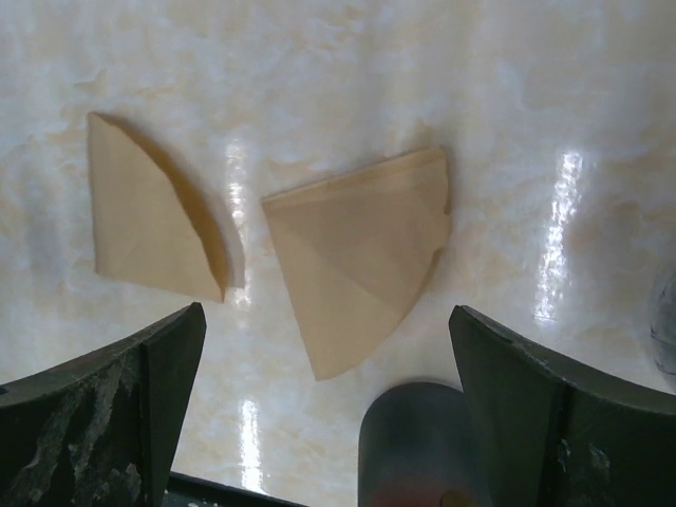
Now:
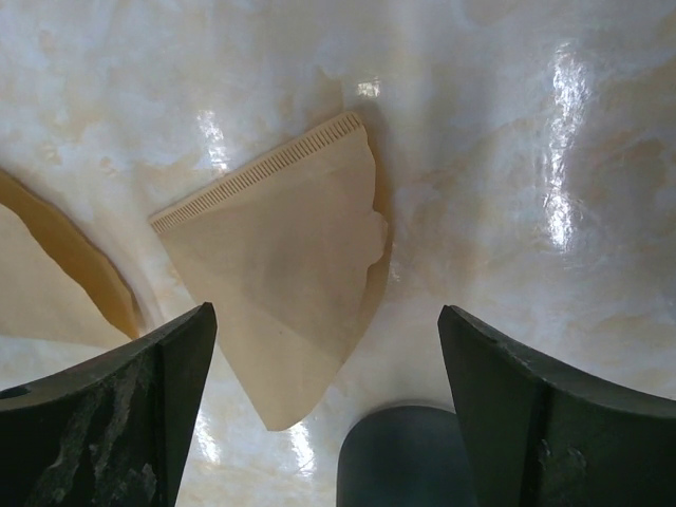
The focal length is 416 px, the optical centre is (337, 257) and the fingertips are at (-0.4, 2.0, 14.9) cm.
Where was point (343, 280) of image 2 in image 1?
[414, 258]
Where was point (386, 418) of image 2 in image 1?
[411, 389]
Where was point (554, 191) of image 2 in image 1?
[564, 227]
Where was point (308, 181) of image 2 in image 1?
[396, 189]
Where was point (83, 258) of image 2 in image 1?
[202, 221]
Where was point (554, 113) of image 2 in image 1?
[571, 174]
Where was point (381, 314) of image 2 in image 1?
[422, 302]
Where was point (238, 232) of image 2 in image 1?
[334, 218]
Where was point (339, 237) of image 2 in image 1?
[415, 228]
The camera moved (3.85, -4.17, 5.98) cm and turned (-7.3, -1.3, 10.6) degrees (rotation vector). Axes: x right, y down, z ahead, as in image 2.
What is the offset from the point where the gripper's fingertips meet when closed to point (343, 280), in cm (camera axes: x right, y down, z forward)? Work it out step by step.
In image 1: (414, 258)
Lens distortion: small
With the camera's turn undone = (414, 258) rotated by (7.3, 1.3, -10.6) degrees = (419, 190)
Parallax in y = 190 - 280 = -90 px
Pixels from centre = 190 - 257 = -67 px
Depth = (focal length · move down - pixels from centre · move ahead) / parallax = (416 · (-4.17) - (-67) · 5.98) / (-90) = (-1734.72 - (-400.66)) / (-90) = -1334.06 / (-90) = 14.8 cm
Right of the camera = (x - centre x) · depth / focal length = (343 - 337) · 14.8 / 416 = 0.2 cm
Down from the camera = (y - centre y) · depth / focal length = (280 - 257) · 14.8 / 416 = 0.8 cm
Offset = (right, down, depth) - fingertips = (0.2, 0.8, 14.8) - (-0.4, 2.0, 14.9) = (0.6, -1.2, -0.1) cm
Is that point where the fingertips would close? maybe
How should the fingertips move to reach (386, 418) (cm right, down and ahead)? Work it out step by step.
In image 1: (411, 389)
Lens distortion: small
With the camera's turn undone = (411, 389) rotated by (7.3, 1.3, -10.6) degrees = (436, 317)
Parallax in y = 317 - 418 = -101 px
Pixels from centre = 317 - 257 = 60 px
Depth = (focal length · move down - pixels from centre · move ahead) / parallax = (416 · (-4.17) - 60 · 5.98) / (-101) = (-1734.72 - 358.8) / (-101) = -2093.52 / (-101) = 20.7 cm
Right of the camera = (x - centre x) · depth / focal length = (386 - 337) · 20.7 / 416 = 2.4 cm
Down from the camera = (y - centre y) · depth / focal length = (418 - 257) · 20.7 / 416 = 8.0 cm
Offset = (right, down, depth) - fingertips = (2.4, 8.0, 20.7) - (-0.4, 2.0, 14.9) = (2.8, 6.0, 5.8) cm
Is that point where the fingertips would close? no
